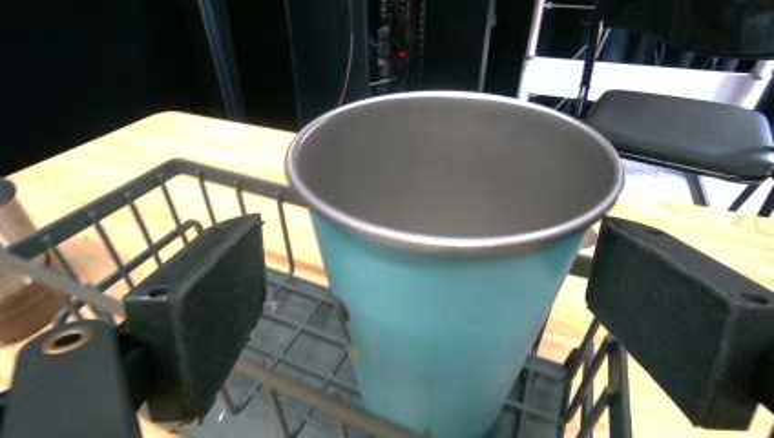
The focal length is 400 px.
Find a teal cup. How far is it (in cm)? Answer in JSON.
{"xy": [457, 274], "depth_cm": 8.1}
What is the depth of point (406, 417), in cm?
13.0
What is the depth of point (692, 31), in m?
0.734
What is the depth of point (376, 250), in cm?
8.3
